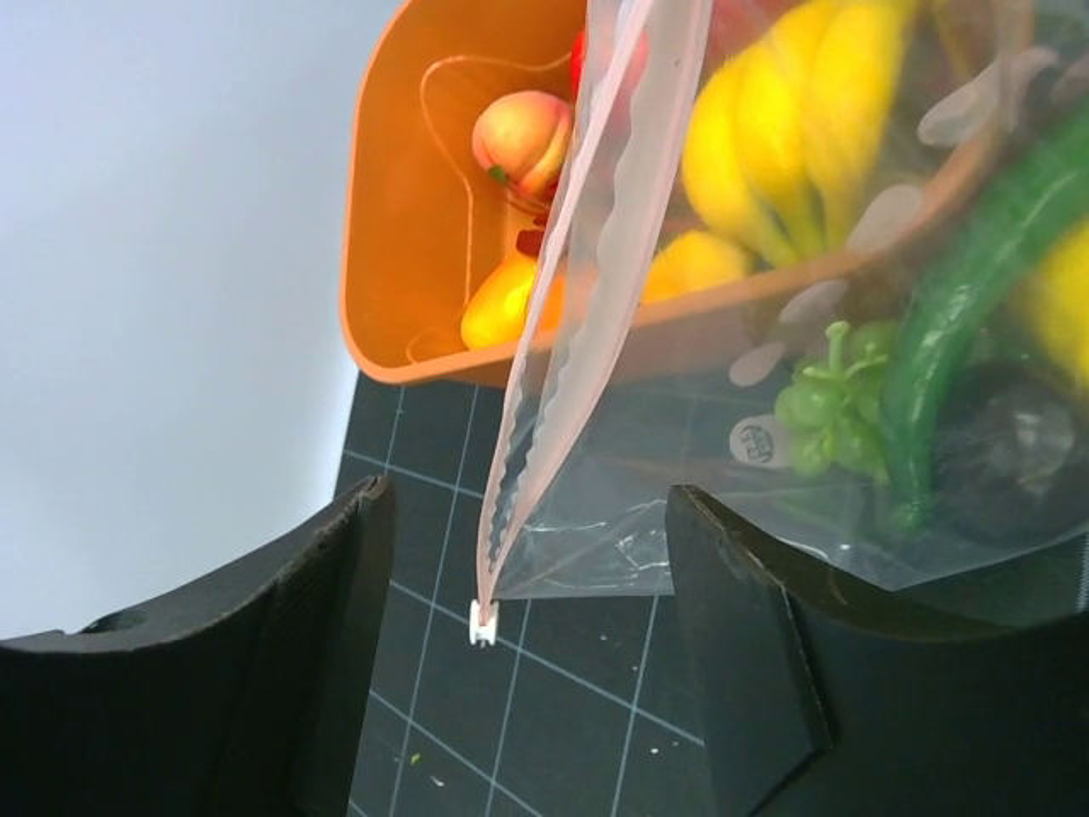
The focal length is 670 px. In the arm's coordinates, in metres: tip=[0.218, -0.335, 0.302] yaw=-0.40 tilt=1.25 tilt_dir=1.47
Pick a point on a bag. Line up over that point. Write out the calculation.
Bag: pixel (754, 293)
Going straight down, the gripper lands at: (893, 546)
Gap right in the image: about 0.006 m, after correcting for the viewing angle (in raw pixels, the point is left of the landing spot)
Gap up in the image: about 0.087 m
Image right, in the arm's axes = (cos(yaw), sin(yaw)) = (cos(-0.40), sin(-0.40)) = (0.921, -0.389)
Image up, in the arm's axes = (-sin(yaw), cos(yaw)) = (0.389, 0.921)
Move = gap right * image right + gap up * image up = 0.006 * (0.921, -0.389) + 0.087 * (0.389, 0.921) = (0.039, 0.078) m
Target = tip + move = (0.218, -0.335) + (0.039, 0.078) = (0.257, -0.257) m
Length of the move = sqrt(0.039^2 + 0.078^2) = 0.087 m
Lined up before the move (within 0.02 m)? 0.087 >= 0.02, so no
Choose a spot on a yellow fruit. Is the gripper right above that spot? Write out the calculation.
Yellow fruit: pixel (698, 262)
Going straight down, the gripper lands at: (893, 546)
Gap right in the image: about -0.049 m
Gap up in the image: about 0.144 m
Image right, in the arm's axes = (cos(yaw), sin(yaw)) = (cos(-0.40), sin(-0.40)) = (0.921, -0.389)
Image up, in the arm's axes = (-sin(yaw), cos(yaw)) = (0.389, 0.921)
Move = gap right * image right + gap up * image up = -0.049 * (0.921, -0.389) + 0.144 * (0.389, 0.921) = (0.011, 0.152) m
Target = tip + move = (0.218, -0.335) + (0.011, 0.152) = (0.229, -0.183) m
Length of the move = sqrt(0.011^2 + 0.152^2) = 0.152 m
Lined up (within 0.02 m)? 0.152 >= 0.02, so no
